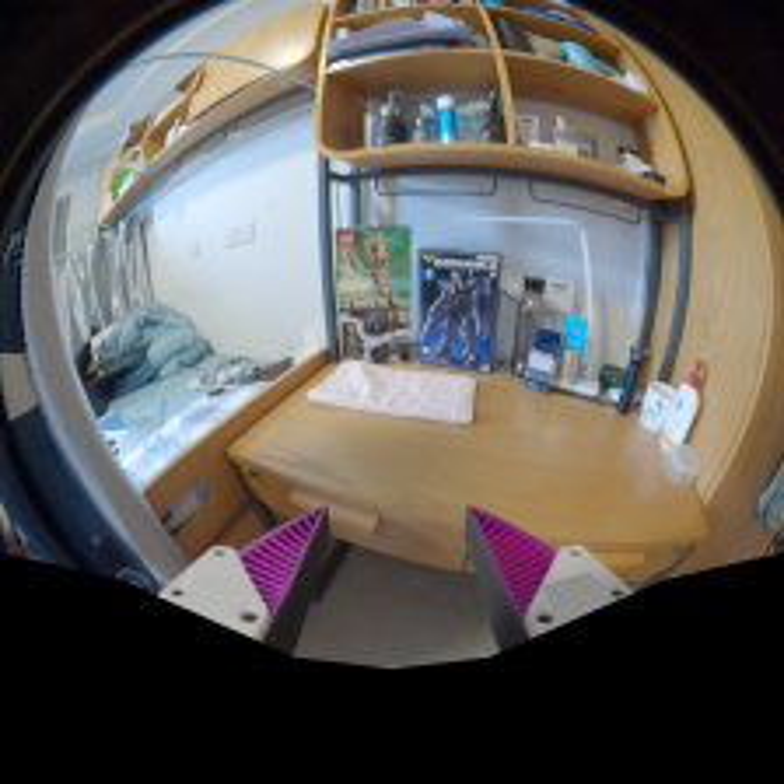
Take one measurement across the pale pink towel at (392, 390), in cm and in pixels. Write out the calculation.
Physical span: about 35.4 cm
Edge pixels: (321, 381), (474, 401)
Apparent span = sqrt((474 - 321)^2 + (401 - 381)^2) = 154 px
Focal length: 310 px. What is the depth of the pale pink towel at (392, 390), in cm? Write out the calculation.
Depth = focal length * physical span / apparent span = 310 * 35.4 / 154 = 71.3 cm
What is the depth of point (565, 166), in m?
0.41
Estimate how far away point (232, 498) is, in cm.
55.2
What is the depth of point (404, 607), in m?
0.87
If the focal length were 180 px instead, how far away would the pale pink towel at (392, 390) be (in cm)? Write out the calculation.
Depth = focal length * physical span / apparent span = 180 * 35.4 / 154 = 41.4 cm
